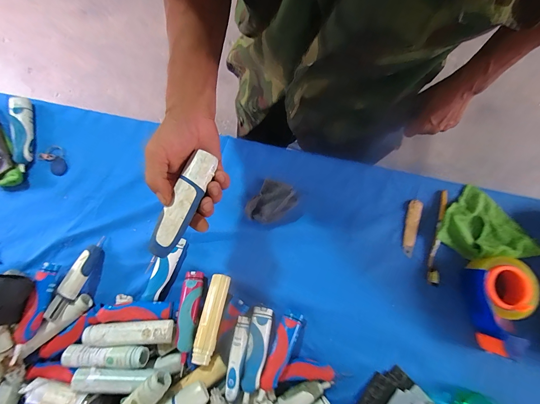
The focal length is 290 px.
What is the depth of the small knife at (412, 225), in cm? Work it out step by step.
Edge pixels: (418, 200), (406, 254)
Real size parallel to the image plane ≈ 10.9 cm
Size in pixels = √((418 − 406)² + (254 − 200)²) = 55 px
Depth = focal length × real size ÷ size in pixels = 290 × 10.9 ÷ 55 = 57.5 cm
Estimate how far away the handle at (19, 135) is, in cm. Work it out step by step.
Edge pixels: (19, 96), (24, 165)
Real size parallel to the image plane ≈ 13.6 cm
Size in pixels = √((24 − 19)² + (165 − 96)²) = 69 px
Depth = focal length × real size ÷ size in pixels = 290 × 13.6 ÷ 69 = 57.2 cm
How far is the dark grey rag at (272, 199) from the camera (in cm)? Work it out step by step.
Edge pixels: (287, 183), (257, 222)
Real size parallel to the image plane ≈ 9.4 cm
Size in pixels = √((287 − 257)² + (222 − 183)²) = 49 px
Depth = focal length × real size ÷ size in pixels = 290 × 9.4 ÷ 49 = 55.6 cm
